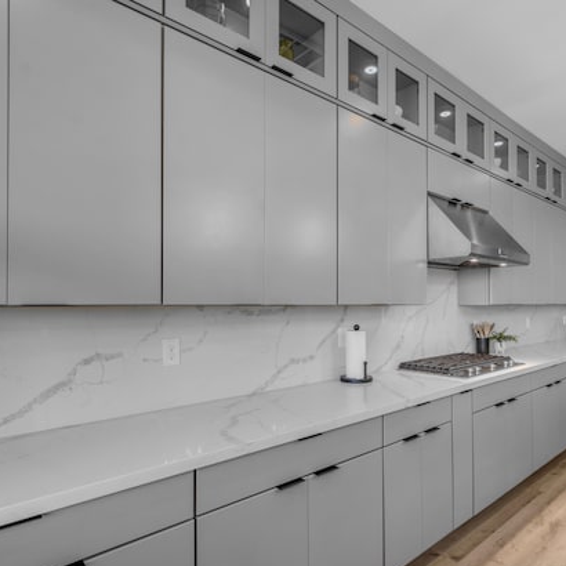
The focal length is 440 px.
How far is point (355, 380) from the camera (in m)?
2.416
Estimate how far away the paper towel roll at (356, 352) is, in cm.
241.4
